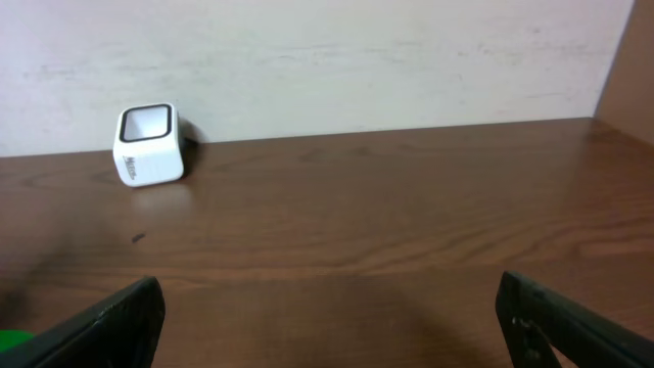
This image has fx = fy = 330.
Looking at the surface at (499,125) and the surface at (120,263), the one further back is the surface at (499,125).
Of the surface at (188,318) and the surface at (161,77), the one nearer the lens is the surface at (188,318).
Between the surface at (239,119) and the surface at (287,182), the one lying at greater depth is the surface at (239,119).
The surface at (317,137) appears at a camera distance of 23.5 inches.
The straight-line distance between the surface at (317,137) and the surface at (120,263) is 14.3 inches.
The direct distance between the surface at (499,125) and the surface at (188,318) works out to 23.2 inches.
